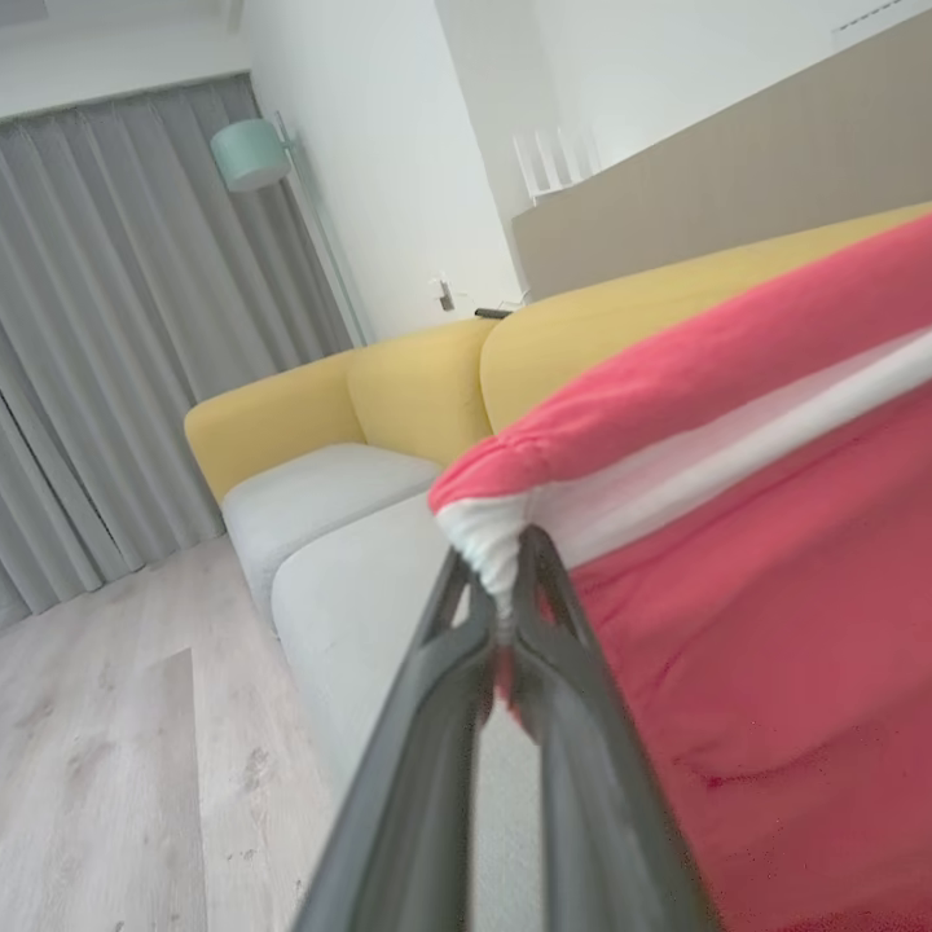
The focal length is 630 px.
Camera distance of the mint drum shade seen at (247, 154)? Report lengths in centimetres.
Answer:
254.9
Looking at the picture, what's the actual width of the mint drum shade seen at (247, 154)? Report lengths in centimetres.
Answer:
28.8
